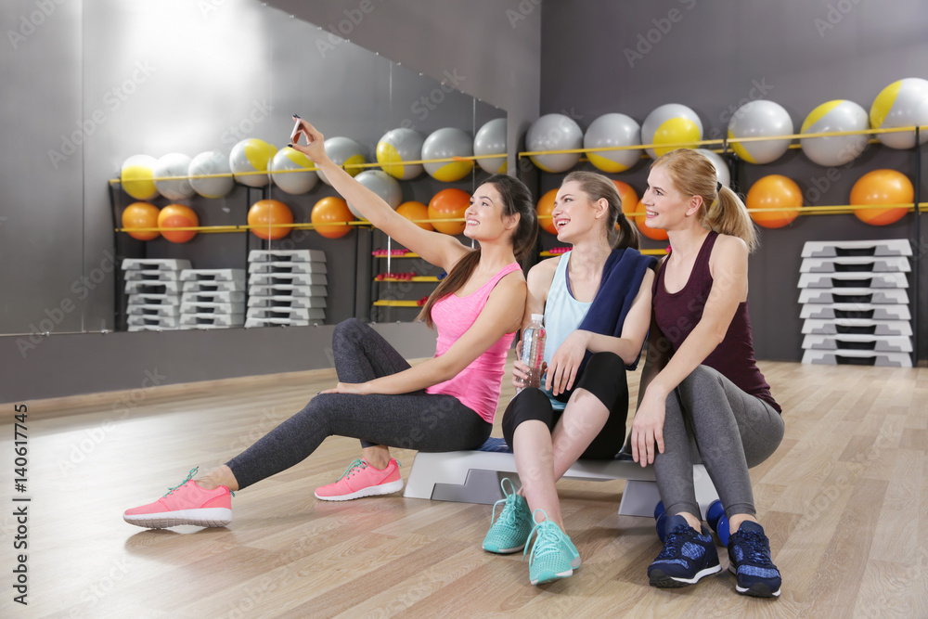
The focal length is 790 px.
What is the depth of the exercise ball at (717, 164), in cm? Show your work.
Edges: (700, 148), (729, 186)
Actual size ≈ 35.0 cm
Size in pixels = sqrt((729 - 700)^2 + (186 - 148)^2) = 48 px
Distance from the camera = focal length * actual size / size in pixels = 790 * 35.0 / 48 = 576.0 cm
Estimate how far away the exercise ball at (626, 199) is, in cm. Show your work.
Edges: (620, 180), (633, 220)
Actual size ≈ 33.2 cm
Size in pixels = sqrt((633 - 620)^2 + (220 - 180)^2) = 42 px
Distance from the camera = focal length * actual size / size in pixels = 790 * 33.2 / 42 = 624.5 cm
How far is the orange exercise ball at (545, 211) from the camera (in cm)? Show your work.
Edges: (553, 188), (552, 234)
Actual size ≈ 37.4 cm
Size in pixels = sqrt((553 - 552)^2 + (234 - 188)^2) = 46 px
Distance from the camera = focal length * actual size / size in pixels = 790 * 37.4 / 46 = 642.3 cm
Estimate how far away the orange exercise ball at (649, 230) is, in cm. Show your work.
Edges: (637, 203), (667, 239)
Actual size ≈ 36.3 cm
Size in pixels = sqrt((667 - 637)^2 + (239 - 203)^2) = 47 px
Distance from the camera = focal length * actual size / size in pixels = 790 * 36.3 / 47 = 610.1 cm
